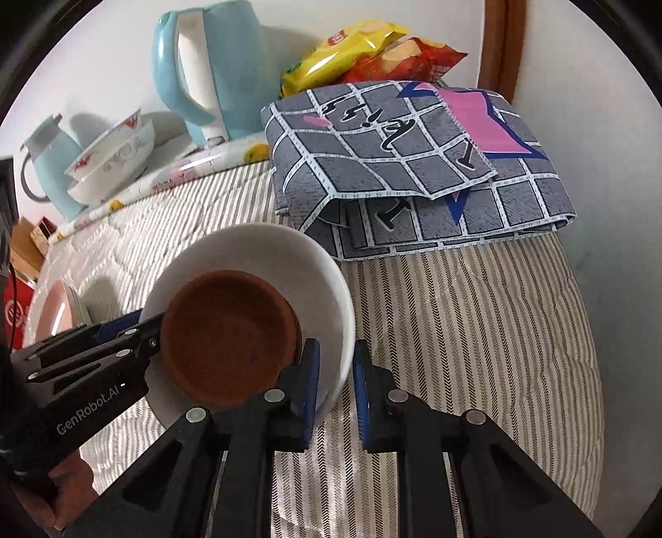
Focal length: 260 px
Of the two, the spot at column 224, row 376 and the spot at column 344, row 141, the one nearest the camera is the spot at column 224, row 376.
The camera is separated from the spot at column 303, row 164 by 15 cm.
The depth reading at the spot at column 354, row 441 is 13 cm.
